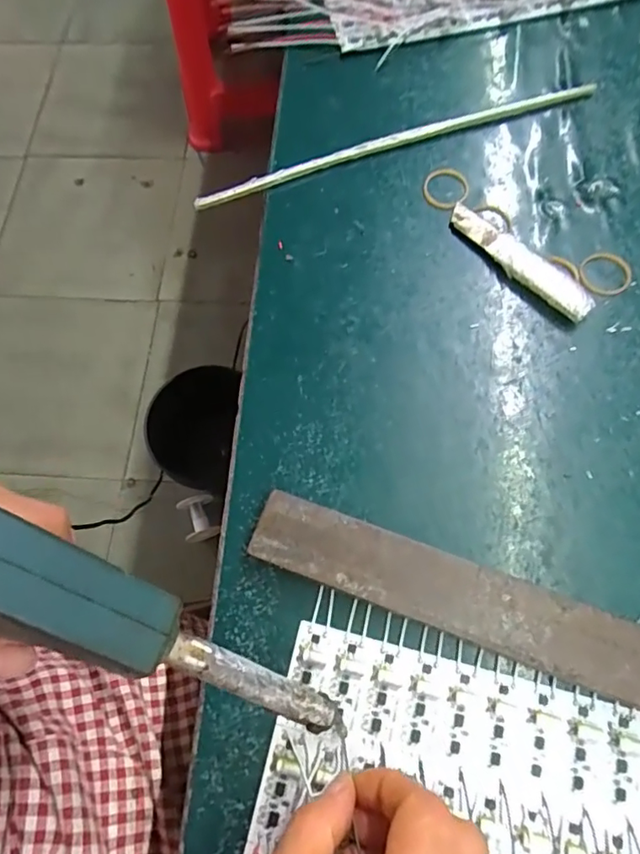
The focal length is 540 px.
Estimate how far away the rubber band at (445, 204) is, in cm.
33.7
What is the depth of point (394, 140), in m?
0.34
